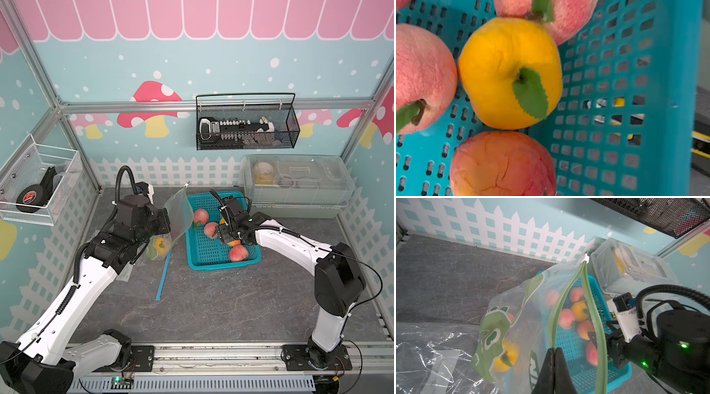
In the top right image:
Say whether the surface at (418, 133) is located less than 10 cm from the camera that shot this. (Y/N) N.
Tell me how far into the scene the orange-red peach at (502, 186) sits, measured from the camera. Answer in cm. Just the number. 15.0
How far away does the surface at (555, 15) sit from the point where this was shot? Answer in cm. Just the number. 19.2
From the camera, how far is the surface at (601, 8)? Answer in cm. Just the number. 21.5
Depth reading at the surface at (527, 77)? Answer in cm. Just the number. 16.4
How far is the surface at (618, 148) located from the orange-red peach at (502, 186)? Answer in cm. Just the number. 7.1
What depth does the camera see the surface at (618, 148) at? Answer in cm. Just the number. 16.9
The surface at (638, 95) and the surface at (527, 77): distance? Answer in cm. Just the number. 6.4
